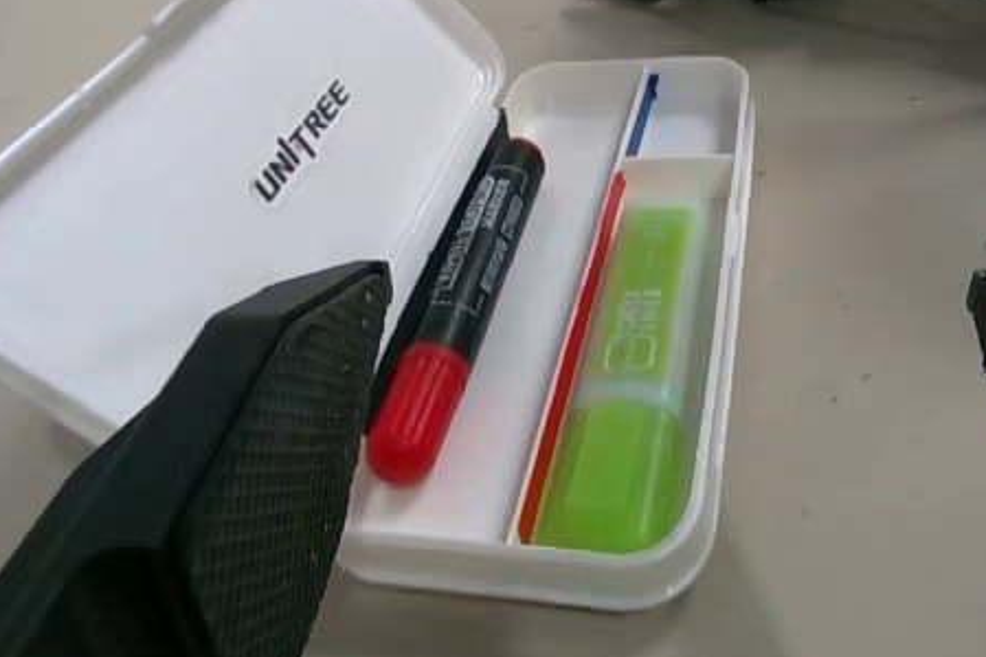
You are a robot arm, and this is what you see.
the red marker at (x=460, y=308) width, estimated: 1.6 cm
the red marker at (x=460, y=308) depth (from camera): 22.8 cm
